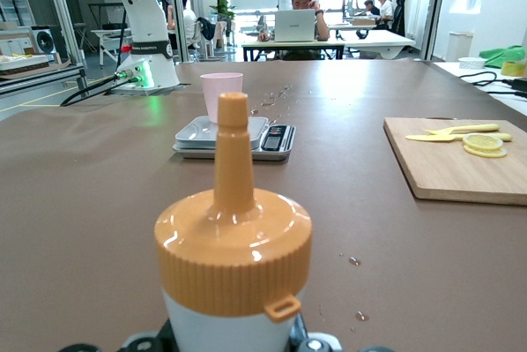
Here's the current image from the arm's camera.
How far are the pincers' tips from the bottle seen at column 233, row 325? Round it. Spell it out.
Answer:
Seven centimetres.
